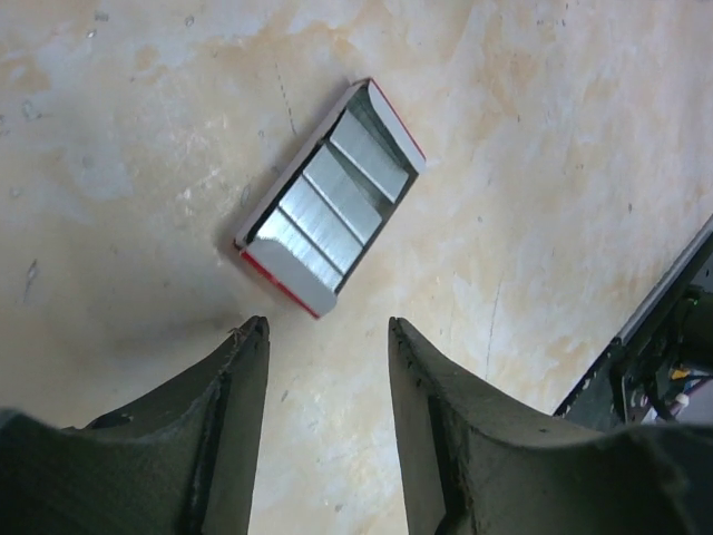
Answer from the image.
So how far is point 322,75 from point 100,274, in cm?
distance from point 322,75 to point 100,274 is roughly 9.1cm
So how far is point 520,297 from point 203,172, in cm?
distance from point 520,297 to point 203,172 is roughly 18.3cm
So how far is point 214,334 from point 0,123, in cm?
distance from point 214,334 to point 0,123 is roughly 7.8cm
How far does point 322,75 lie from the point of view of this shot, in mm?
The camera is separated from point 322,75 by 154mm.
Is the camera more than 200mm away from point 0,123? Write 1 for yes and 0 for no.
0
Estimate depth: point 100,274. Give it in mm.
Relative to the camera, point 100,274 sits at a depth of 122mm.
